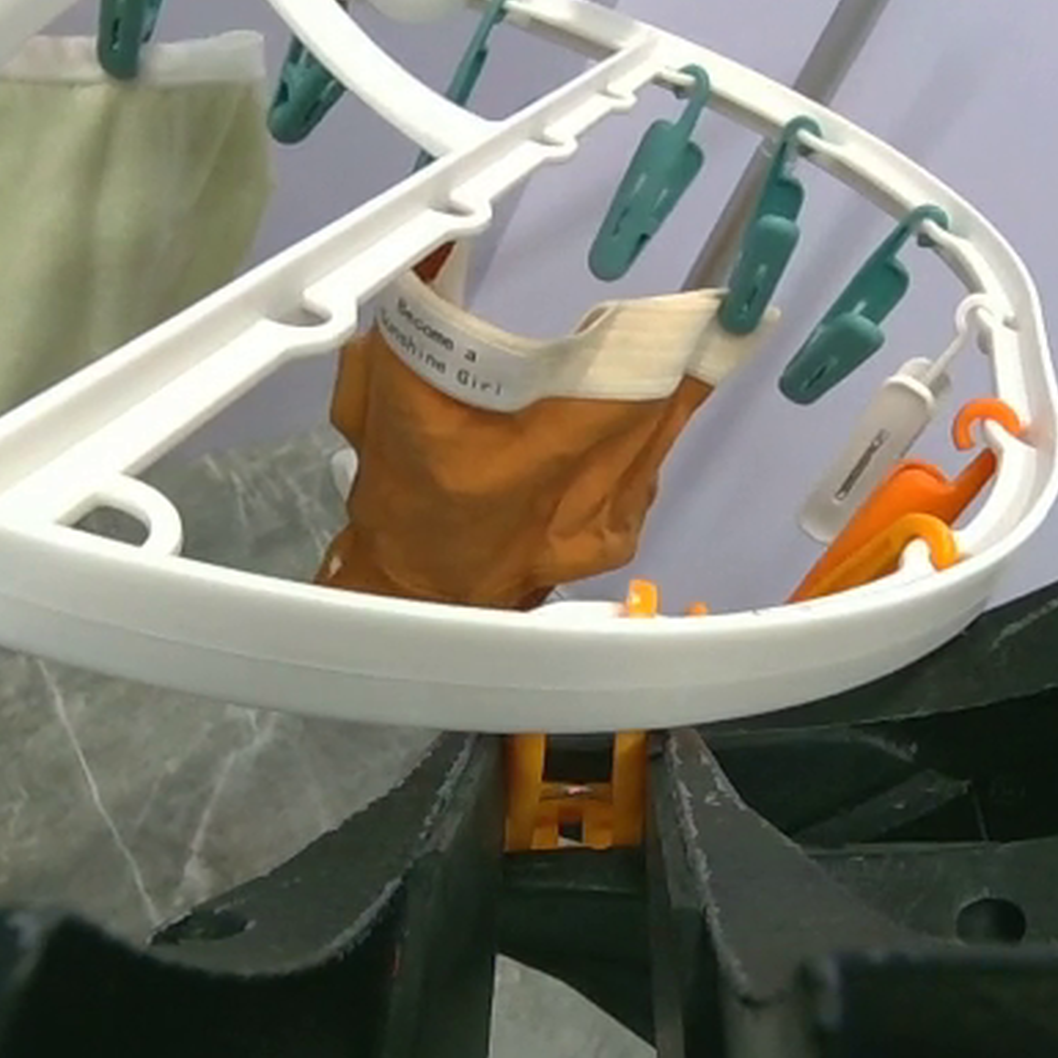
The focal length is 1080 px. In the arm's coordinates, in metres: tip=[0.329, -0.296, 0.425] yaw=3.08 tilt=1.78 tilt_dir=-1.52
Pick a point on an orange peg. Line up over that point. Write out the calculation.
Orange peg: at (570, 798)
Where the gripper would land: (567, 753)
Error right in the image ~ 0.004 m
Error up in the image ~ -0.001 m
Image right, in the arm's axes = (cos(yaw), sin(yaw)) = (cos(3.08), sin(3.08)) = (-0.998, 0.062)
Image up, in the arm's axes = (-sin(yaw), cos(yaw)) = (-0.062, -0.998)
Move = error right * image right + error up * image up = 0.004 * (-0.998, 0.062) + (-0.001) * (-0.062, -0.998) = (-0.004, 0.001) m
Goal = tip + move = (0.329, -0.296) + (-0.004, 0.001) = (0.325, -0.295) m
Length of the move = sqrt((-0.004)**2 + 0.001**2) = 0.004 m
Already lined up (within 0.02 m)? 0.004 < 0.02, so yes
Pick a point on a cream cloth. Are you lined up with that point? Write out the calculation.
Cream cloth: at (28, 212)
Where the gripper would land: (567, 753)
Error right in the image ~ -0.194 m
Error up in the image ~ 0.314 m
Image right, in the arm's axes = (cos(yaw), sin(yaw)) = (cos(3.08), sin(3.08)) = (-0.998, 0.062)
Image up, in the arm's axes = (-sin(yaw), cos(yaw)) = (-0.062, -0.998)
Move = error right * image right + error up * image up = -0.194 * (-0.998, 0.062) + 0.314 * (-0.062, -0.998) = (0.174, -0.325) m
Goal = tip + move = (0.329, -0.296) + (0.174, -0.325) = (0.503, -0.621) m
Length of the move = sqrt(0.174**2 + (-0.325)**2) = 0.369 m
Lined up (within 0.02 m)? 0.369 >= 0.02, so no
